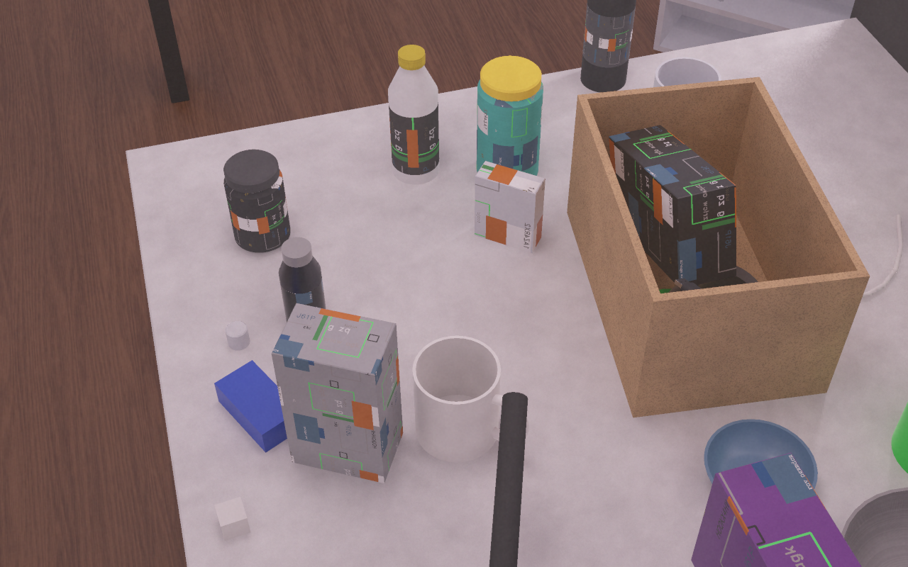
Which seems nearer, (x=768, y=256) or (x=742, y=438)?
(x=742, y=438)

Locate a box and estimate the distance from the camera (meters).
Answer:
[677,205], 1.078 meters

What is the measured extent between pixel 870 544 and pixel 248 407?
0.58m

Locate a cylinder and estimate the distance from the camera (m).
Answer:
[237, 335], 1.186 m

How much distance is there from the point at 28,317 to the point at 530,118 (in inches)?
61.60

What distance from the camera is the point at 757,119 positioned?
1.24 m

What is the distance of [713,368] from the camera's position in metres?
1.10

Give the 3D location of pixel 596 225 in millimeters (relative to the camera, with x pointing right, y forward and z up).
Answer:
(148, 1203, 60)

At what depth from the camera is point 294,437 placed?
107.3cm

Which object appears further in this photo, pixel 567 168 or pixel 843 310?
pixel 567 168

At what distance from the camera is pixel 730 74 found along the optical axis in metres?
1.52

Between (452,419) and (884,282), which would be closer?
(452,419)

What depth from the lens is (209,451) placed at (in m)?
1.11

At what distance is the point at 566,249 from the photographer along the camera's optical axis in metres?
1.30

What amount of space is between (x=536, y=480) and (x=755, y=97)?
47.9cm

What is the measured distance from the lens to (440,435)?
107.8 centimetres

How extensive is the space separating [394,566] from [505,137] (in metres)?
0.51

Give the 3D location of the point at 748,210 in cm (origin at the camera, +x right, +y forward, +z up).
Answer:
(33.0, 129.4, 8.1)

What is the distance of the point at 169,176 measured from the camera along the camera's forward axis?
54.78 inches
